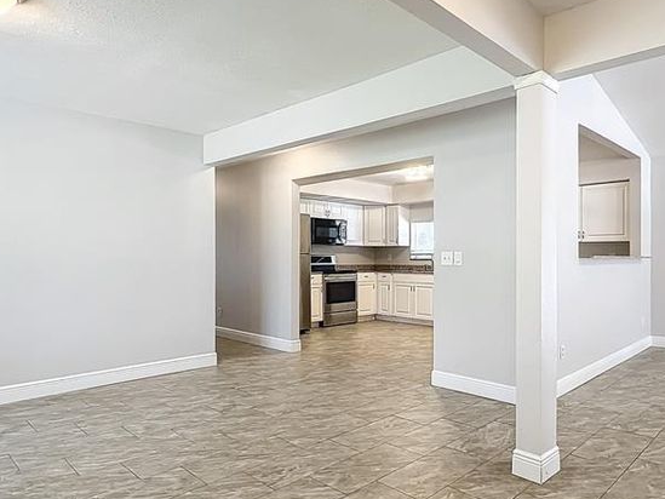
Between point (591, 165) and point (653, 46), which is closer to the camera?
point (653, 46)

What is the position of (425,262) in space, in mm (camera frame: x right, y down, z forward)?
(1704, 235, 8438)

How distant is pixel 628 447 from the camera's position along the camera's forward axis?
9.09 ft

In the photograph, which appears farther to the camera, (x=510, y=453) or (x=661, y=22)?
(x=510, y=453)

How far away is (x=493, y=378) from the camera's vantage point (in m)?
3.84

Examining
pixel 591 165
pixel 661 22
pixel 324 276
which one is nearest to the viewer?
pixel 661 22

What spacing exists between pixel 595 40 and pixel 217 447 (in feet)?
10.3

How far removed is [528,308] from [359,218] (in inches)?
262

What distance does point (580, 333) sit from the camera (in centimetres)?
417

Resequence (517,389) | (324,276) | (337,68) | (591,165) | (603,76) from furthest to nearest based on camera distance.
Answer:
(324,276) > (591,165) > (603,76) > (337,68) > (517,389)

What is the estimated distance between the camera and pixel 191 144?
542cm

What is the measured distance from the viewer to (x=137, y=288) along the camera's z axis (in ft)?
16.4

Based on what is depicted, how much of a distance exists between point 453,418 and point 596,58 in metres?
2.48

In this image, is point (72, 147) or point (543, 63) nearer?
point (543, 63)

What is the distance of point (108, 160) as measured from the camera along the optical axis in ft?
15.9

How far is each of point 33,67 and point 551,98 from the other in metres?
3.43

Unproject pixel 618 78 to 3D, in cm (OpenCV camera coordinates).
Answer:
(271, -161, 433)

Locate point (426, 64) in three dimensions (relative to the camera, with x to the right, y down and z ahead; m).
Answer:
(0.66, -1.24, 3.27)

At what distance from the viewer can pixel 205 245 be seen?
5.54 meters

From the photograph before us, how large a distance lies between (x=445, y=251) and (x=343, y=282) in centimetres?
398

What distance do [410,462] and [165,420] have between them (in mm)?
1880

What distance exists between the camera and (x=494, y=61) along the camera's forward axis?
7.78 feet

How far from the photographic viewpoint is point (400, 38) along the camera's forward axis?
2.93 m
